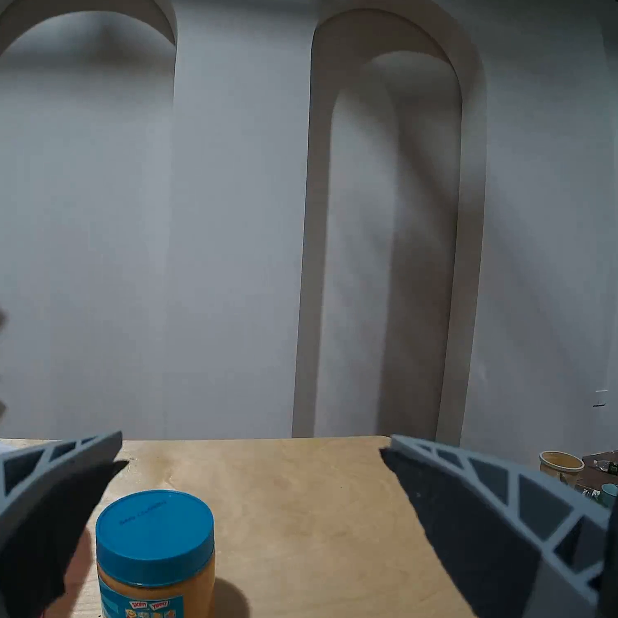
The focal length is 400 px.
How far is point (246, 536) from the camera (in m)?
0.36
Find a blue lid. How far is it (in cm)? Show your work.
Location: (152, 534)
Opposite edges: (96, 539), (213, 537)
Span in the image = √((213 − 96)² + (539 − 537)²) = 117 px
Physical span ≈ 7.0 cm
Distance = focal length × physical span / span in the image = 400 × 7.0 / 117 = 23.9 cm
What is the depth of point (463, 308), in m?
1.74
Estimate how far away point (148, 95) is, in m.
1.51
